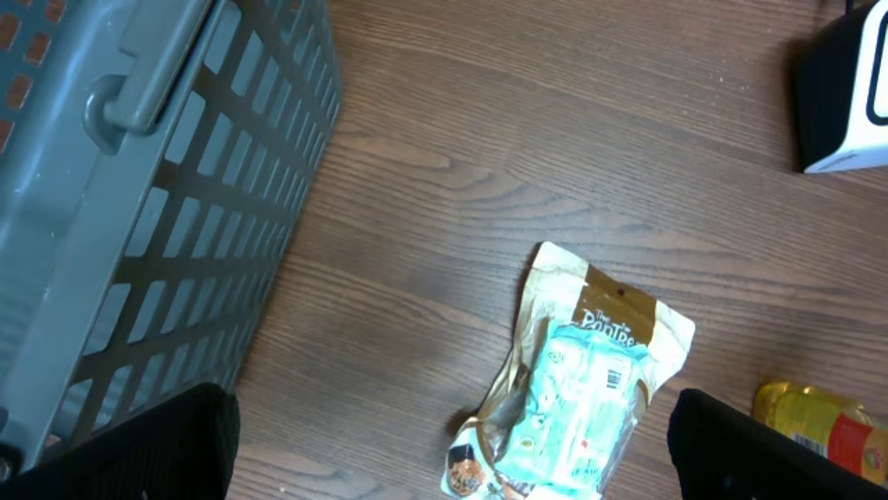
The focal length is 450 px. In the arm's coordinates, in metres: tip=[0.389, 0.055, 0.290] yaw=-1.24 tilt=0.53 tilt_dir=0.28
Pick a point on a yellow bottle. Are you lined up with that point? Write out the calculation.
Yellow bottle: pixel (822, 418)
Spot straight below the gripper: (433, 315)
Offset right in the image ≈ 0.295 m
Offset up in the image ≈ -0.074 m
Image right, in the arm's axes = (cos(yaw), sin(yaw)) = (cos(-1.24), sin(-1.24)) = (0.325, -0.946)
Image up, in the arm's axes = (-sin(yaw), cos(yaw)) = (0.946, 0.325)
Move = offset right · image right + offset up · image up = 0.295 · (0.325, -0.946) + (-0.074) · (0.946, 0.325) = (0.026, -0.303) m
Goal = tip + move = (0.389, 0.055) + (0.026, -0.303) = (0.415, -0.248) m
Distance to move = √(0.026² + (-0.303)²) = 0.304 m
Lined up (within 0.02 m)? 0.304 ≥ 0.02, so no
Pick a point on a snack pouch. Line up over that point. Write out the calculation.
Snack pouch: pixel (602, 339)
Spot straight below the gripper: (433, 315)
Offset right in the image ≈ 0.131 m
Offset up in the image ≈ -0.016 m
Image right, in the arm's axes = (cos(yaw), sin(yaw)) = (cos(-1.24), sin(-1.24)) = (0.325, -0.946)
Image up, in the arm's axes = (-sin(yaw), cos(yaw)) = (0.946, 0.325)
Move = offset right · image right + offset up · image up = 0.131 · (0.325, -0.946) + (-0.016) · (0.946, 0.325) = (0.027, -0.129) m
Goal = tip + move = (0.389, 0.055) + (0.027, -0.129) = (0.416, -0.074) m
Distance to move = √(0.027² + (-0.129)²) = 0.132 m
Lined up already (within 0.02 m)? 0.132 ≥ 0.02, so no
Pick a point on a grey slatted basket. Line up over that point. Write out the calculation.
Grey slatted basket: pixel (118, 313)
Spot straight below the gripper: (433, 315)
Offset right in the image ≈ -0.121 m
Offset up in the image ≈ 0.014 m
Image right, in the arm's axes = (cos(yaw), sin(yaw)) = (cos(-1.24), sin(-1.24)) = (0.325, -0.946)
Image up, in the arm's axes = (-sin(yaw), cos(yaw)) = (0.946, 0.325)
Move = offset right · image right + offset up · image up = -0.121 · (0.325, -0.946) + 0.014 · (0.946, 0.325) = (-0.026, 0.119) m
Goal = tip + move = (0.389, 0.055) + (-0.026, 0.119) = (0.363, 0.174) m
Distance to move = √((-0.026)² + 0.119²) = 0.122 m
Lined up already (within 0.02 m)? 0.122 ≥ 0.02, so no
